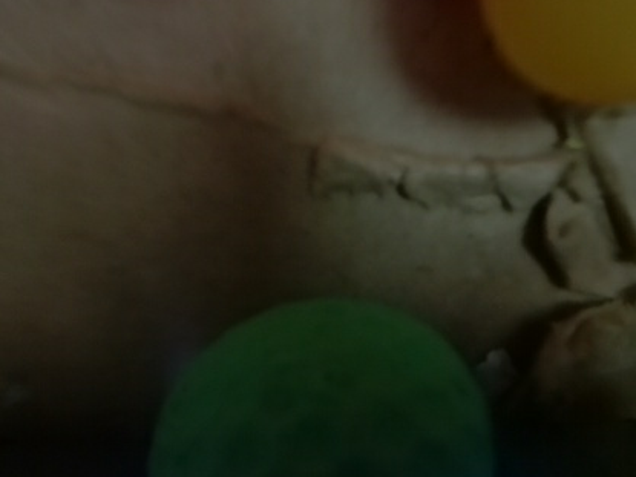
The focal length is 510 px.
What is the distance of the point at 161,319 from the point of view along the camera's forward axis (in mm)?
53

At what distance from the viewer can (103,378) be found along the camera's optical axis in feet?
0.177

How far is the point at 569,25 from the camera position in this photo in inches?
1.40

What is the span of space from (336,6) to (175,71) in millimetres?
16

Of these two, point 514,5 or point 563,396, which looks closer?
point 514,5

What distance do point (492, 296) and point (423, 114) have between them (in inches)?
0.87

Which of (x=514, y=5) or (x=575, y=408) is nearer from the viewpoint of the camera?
(x=514, y=5)

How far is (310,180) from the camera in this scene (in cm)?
5.2

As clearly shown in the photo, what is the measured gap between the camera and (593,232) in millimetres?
56

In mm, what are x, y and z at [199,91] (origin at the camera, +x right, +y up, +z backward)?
(-11, 14, -48)

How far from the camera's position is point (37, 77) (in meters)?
0.045

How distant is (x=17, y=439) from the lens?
0.177 feet

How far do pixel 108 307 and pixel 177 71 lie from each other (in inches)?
0.98

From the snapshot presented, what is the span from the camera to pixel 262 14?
4.7 centimetres

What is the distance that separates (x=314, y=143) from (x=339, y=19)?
1.1 cm

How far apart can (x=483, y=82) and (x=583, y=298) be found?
2.8 centimetres

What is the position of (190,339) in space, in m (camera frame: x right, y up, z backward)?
(-0.014, -0.011, -0.054)

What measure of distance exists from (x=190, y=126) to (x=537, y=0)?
0.100ft

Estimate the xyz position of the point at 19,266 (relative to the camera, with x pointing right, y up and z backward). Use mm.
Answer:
(-31, -3, -50)

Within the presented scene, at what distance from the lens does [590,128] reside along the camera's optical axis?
5.3 cm
